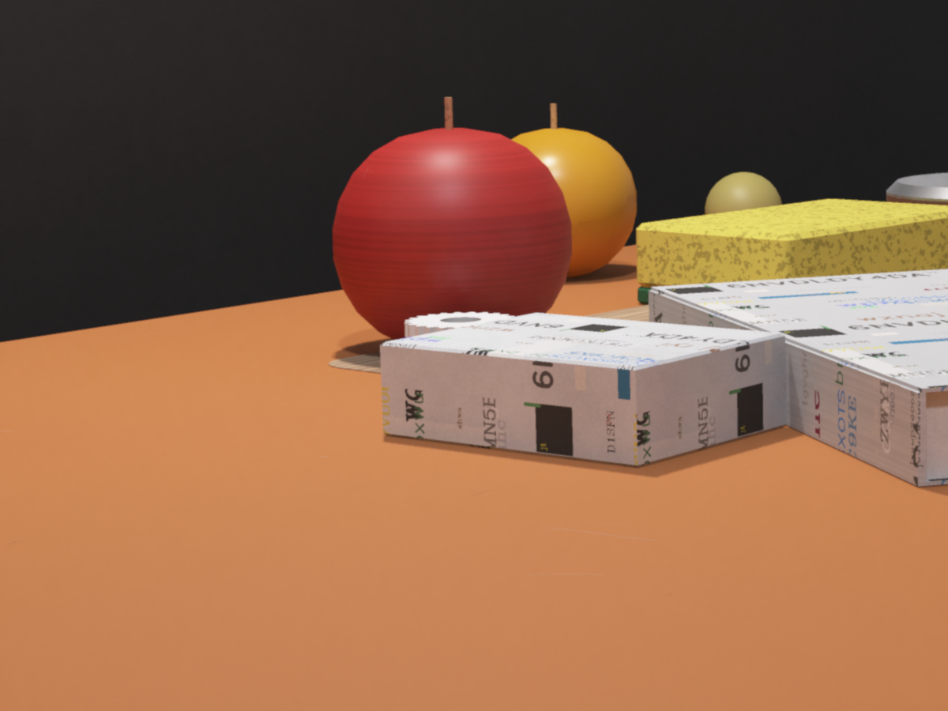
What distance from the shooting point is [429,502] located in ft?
2.00

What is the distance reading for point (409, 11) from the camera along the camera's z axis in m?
1.27

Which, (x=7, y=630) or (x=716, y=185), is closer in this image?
(x=7, y=630)

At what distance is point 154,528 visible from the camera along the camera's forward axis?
59.0 centimetres

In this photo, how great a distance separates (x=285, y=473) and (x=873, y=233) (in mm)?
341

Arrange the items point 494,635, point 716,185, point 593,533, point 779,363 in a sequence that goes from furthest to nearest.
1. point 716,185
2. point 779,363
3. point 593,533
4. point 494,635

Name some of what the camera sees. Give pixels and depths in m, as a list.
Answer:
- sponge (791, 243): 0.892 m

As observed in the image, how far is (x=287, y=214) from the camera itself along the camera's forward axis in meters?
1.22

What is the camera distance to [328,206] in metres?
1.24

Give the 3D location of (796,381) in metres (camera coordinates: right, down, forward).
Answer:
(0.086, 0.007, 0.684)

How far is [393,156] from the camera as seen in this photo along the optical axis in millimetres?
820

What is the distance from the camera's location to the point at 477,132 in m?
0.83

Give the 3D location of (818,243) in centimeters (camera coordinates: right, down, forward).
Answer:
(12.0, -3.9, 90.2)

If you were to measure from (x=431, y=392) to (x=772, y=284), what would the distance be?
0.534ft

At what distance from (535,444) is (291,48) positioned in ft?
1.93

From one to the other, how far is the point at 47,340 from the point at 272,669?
0.45 metres

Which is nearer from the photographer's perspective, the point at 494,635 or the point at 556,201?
the point at 494,635

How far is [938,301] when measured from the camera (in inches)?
29.71
